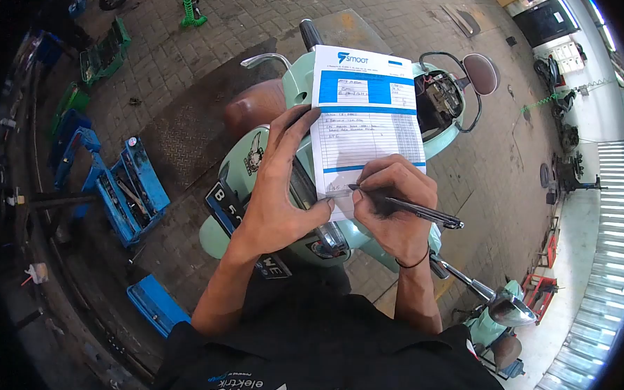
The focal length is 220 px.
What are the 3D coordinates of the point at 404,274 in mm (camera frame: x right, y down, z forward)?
(127, 110, 263)

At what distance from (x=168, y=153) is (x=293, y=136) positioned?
1.379 meters

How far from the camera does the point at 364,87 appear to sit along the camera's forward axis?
0.243 metres

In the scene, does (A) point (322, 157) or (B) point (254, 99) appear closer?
(A) point (322, 157)

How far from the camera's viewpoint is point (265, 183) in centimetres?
21.3

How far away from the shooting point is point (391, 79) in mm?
243

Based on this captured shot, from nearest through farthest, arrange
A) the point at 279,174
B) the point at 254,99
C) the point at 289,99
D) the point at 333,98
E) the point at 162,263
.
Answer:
the point at 279,174 → the point at 333,98 → the point at 289,99 → the point at 254,99 → the point at 162,263

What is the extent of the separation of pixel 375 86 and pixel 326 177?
0.443ft

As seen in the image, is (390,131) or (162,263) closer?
(390,131)

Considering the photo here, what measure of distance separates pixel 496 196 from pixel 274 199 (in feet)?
8.690

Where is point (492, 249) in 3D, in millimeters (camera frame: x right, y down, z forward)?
(2116, 655, 1813)

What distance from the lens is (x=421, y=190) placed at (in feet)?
0.623

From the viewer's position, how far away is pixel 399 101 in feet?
0.829

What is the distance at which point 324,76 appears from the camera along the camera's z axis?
21.9 cm

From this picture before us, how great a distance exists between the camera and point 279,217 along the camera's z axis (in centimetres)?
21.3

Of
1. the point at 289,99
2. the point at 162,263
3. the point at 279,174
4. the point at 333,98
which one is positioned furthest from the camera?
the point at 162,263

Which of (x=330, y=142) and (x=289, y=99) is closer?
(x=330, y=142)

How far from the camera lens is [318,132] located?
0.805 feet

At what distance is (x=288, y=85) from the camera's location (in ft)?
1.075

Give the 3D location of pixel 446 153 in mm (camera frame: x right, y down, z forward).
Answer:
(1175, -359, 1606)

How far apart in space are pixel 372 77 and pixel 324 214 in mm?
183

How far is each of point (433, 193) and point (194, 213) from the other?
1.404 metres

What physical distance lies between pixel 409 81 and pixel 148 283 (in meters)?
1.668
